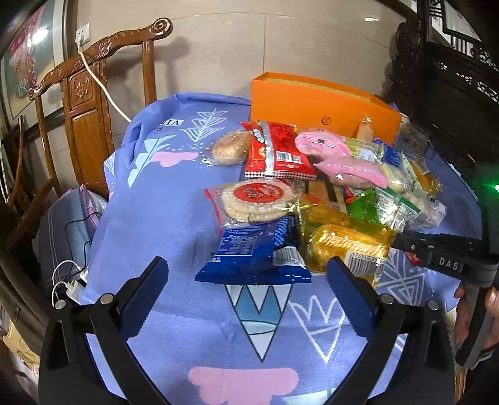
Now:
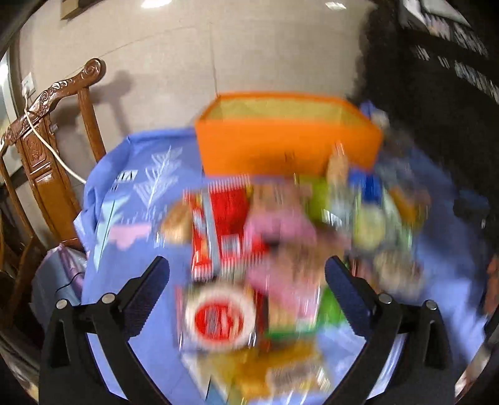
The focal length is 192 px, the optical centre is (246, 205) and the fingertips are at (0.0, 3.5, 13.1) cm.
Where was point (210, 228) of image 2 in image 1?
[268, 140]
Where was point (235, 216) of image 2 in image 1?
[287, 141]
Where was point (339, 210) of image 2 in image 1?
[367, 151]
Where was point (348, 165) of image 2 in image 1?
[374, 134]
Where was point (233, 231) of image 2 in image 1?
[286, 150]
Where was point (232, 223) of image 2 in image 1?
[285, 144]
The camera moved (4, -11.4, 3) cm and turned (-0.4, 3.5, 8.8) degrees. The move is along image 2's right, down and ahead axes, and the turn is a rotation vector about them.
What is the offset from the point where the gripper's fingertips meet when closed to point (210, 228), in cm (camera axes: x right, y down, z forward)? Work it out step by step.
In image 1: (268, 140)
Lens distortion: small
Corrected for the turn = (268, 140) rotated by (0.4, -3.5, -8.8) degrees = (246, 137)
Parallax in y = 137 - 228 = -91 px
Pixels from centre = 137 - 205 = -68 px
Depth = (focal length · move down - pixels from centre · move ahead) / parallax = (192 · (-11.4) - (-68) · 3) / (-91) = (-2188.8 - (-204)) / (-91) = -1984.8 / (-91) = 21.8 cm
Right of the camera = (x - centre x) · depth / focal length = (210 - 246) · 21.8 / 192 = -4.1 cm
Down from the camera = (y - centre y) · depth / focal length = (228 - 205) · 21.8 / 192 = 2.6 cm
Offset = (right, down, depth) - fingertips = (-4.1, 2.6, 21.8) - (0.0, 3.5, 13.1) = (-4.1, -0.9, 8.7) cm
Between the fingers? no
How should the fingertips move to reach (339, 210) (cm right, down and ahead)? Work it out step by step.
In image 1: (367, 151)
Lens distortion: too large to triangulate
Estimated depth ≈ 22.6 cm
Right of the camera ≈ 12.0 cm
Down from the camera ≈ 0.6 cm
Offset = (right, down, depth) - fingertips = (12.0, 0.6, 22.6) - (0.0, 3.5, 13.1) = (12.0, -2.9, 9.5) cm
Between the fingers? no
